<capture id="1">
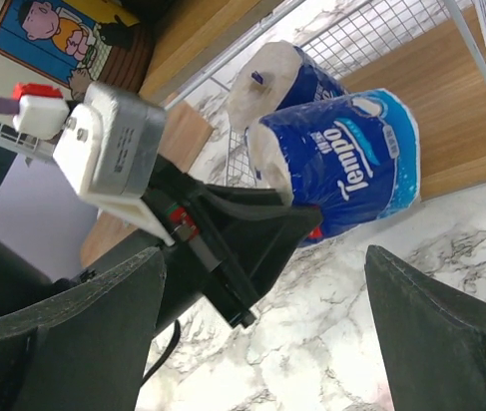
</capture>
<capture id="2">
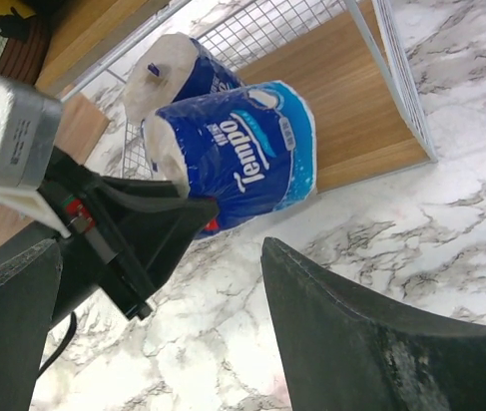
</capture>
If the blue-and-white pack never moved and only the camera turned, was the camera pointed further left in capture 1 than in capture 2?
yes
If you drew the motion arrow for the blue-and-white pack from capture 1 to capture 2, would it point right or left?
left
